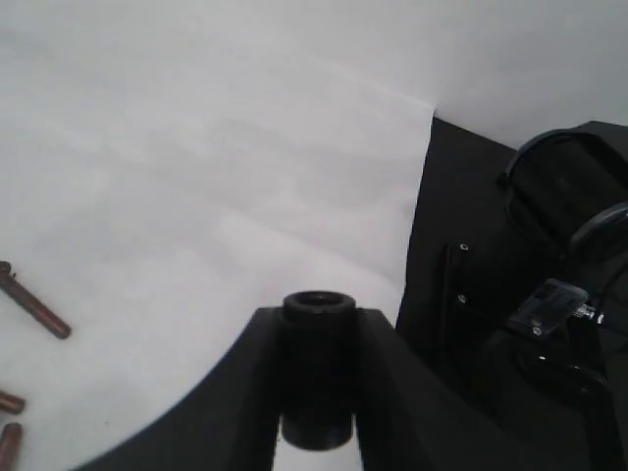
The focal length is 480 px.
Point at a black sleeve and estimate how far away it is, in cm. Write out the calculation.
Pixel: (316, 373)
Edges: (319, 290), (319, 450)
Apparent size = 450 - 290 = 160 px
Physical size ≈ 3.5 cm
Distance from the camera = focal length · physical size / apparent size = 480 · 3.5 / 160 = 10.5 cm
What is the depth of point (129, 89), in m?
0.518
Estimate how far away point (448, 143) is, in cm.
65.1
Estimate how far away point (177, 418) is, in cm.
7.1
